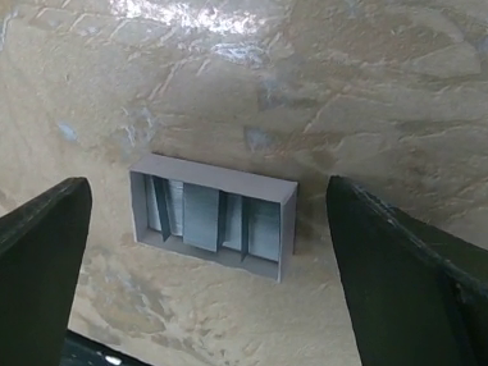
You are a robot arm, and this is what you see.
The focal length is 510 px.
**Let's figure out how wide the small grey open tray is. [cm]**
Around 3.2 centimetres

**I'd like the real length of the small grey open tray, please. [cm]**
Around 5.5 centimetres

